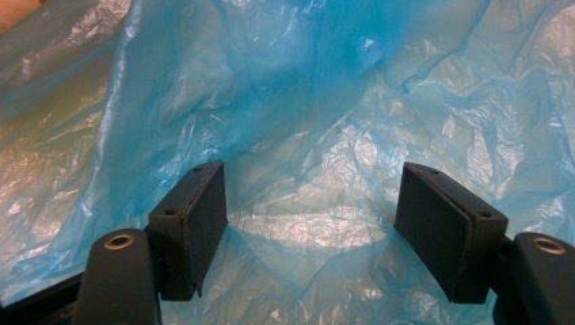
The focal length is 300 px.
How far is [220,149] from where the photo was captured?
0.431 feet

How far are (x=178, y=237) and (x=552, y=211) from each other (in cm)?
13.1

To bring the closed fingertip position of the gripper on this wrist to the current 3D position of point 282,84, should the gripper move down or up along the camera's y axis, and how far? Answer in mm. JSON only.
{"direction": "up", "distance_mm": 44}

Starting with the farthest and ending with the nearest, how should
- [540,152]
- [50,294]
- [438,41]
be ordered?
1. [438,41]
2. [540,152]
3. [50,294]

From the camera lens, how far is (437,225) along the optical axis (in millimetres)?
79

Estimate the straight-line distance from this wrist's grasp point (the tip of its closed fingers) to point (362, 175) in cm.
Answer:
2.1

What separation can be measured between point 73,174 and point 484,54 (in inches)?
8.00

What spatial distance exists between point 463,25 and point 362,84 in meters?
0.073

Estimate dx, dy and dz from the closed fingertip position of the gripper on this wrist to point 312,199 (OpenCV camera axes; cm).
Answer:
(0.1, 0.8, 0.6)

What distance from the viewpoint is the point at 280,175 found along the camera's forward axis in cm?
12.3

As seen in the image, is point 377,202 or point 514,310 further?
point 377,202

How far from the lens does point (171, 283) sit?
0.241 ft

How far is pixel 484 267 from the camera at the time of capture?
2.79 inches

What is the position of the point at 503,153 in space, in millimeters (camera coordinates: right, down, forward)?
(90, -4, 121)

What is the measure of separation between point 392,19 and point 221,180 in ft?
0.393

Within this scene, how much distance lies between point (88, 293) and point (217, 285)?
4.0cm

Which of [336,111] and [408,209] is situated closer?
[408,209]

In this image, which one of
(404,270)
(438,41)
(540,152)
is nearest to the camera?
(404,270)

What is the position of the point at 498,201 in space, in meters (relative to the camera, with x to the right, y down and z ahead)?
(0.068, 0.013, 0.094)

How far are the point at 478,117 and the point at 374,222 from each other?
3.13 inches

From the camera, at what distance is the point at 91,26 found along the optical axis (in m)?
0.159

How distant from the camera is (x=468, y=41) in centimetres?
15.5

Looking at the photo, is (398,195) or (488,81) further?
(488,81)

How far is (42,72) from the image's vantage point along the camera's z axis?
147 millimetres

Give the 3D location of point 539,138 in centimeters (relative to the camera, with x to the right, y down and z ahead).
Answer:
(10.8, -1.0, 12.6)

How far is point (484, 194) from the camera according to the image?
0.093 meters

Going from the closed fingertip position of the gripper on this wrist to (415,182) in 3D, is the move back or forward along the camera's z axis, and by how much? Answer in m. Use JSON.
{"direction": "back", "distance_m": 0.024}
